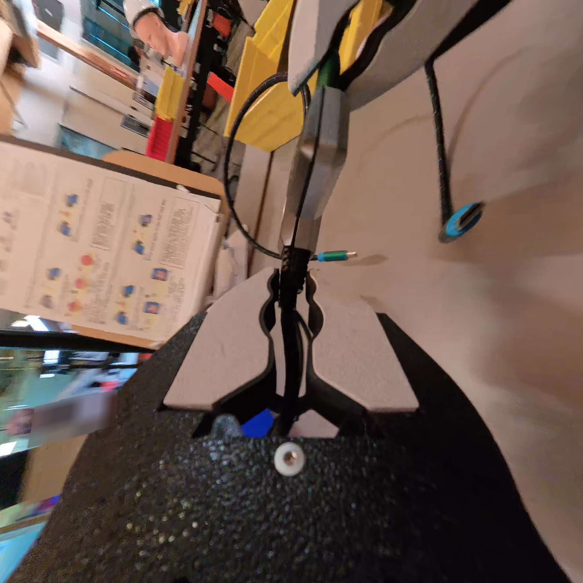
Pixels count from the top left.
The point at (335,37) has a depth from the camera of 11 cm.
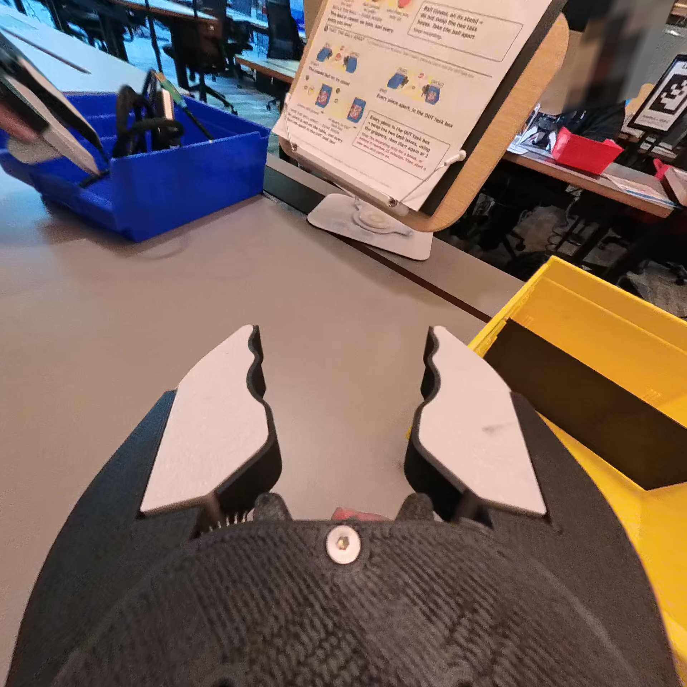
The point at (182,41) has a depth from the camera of 255 cm.
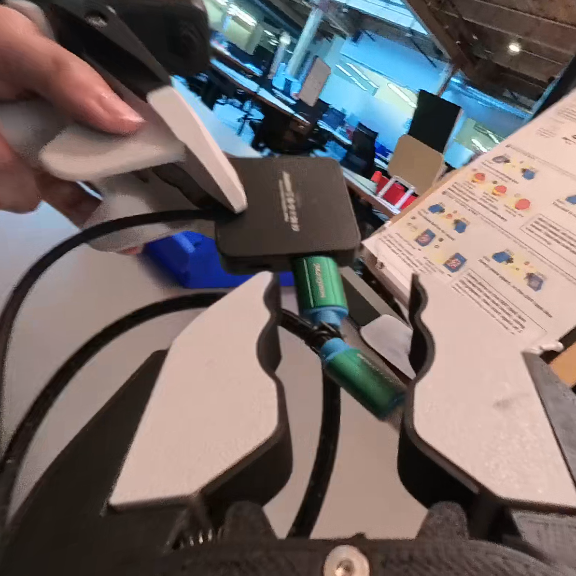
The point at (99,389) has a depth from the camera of 30 cm.
